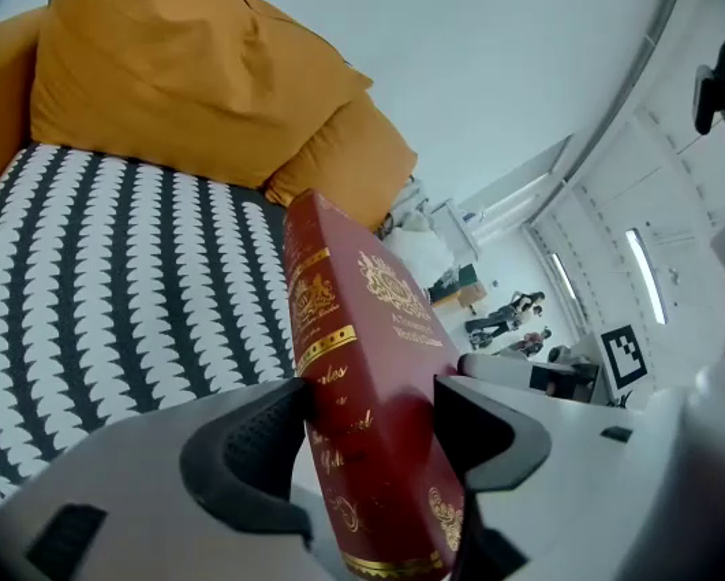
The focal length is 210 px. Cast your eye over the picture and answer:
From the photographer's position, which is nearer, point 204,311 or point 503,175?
point 204,311

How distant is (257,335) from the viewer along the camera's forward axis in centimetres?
28.2

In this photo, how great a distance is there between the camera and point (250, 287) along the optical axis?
0.30 m

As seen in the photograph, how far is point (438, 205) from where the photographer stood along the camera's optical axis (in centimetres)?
150.1

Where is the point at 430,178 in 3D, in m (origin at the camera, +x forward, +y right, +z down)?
(1.047, 0.389, -0.642)

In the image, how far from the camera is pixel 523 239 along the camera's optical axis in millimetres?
4431

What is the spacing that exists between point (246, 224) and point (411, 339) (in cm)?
35.9

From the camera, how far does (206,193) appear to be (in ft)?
0.98

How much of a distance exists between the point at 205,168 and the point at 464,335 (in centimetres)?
390.3

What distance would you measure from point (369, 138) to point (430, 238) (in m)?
0.46

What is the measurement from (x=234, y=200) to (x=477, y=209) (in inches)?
69.57

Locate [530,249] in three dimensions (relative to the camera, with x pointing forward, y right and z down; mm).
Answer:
(4362, 4358, -1034)

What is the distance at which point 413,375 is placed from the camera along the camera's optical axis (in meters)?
0.11

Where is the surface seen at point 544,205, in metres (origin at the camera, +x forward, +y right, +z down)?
(3.402, 4.000, -1.840)

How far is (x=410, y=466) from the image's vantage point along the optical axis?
0.249 feet

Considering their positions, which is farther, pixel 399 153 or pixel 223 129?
pixel 399 153

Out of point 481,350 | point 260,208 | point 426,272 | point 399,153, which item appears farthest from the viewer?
point 481,350

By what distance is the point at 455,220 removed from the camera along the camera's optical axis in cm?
146.6

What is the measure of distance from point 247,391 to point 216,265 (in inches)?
10.12

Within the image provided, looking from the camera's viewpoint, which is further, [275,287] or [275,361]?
[275,287]

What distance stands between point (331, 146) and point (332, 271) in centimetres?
42.8

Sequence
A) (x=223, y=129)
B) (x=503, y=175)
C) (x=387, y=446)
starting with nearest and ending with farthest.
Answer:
(x=387, y=446), (x=223, y=129), (x=503, y=175)

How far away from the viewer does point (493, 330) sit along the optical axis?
3.70m
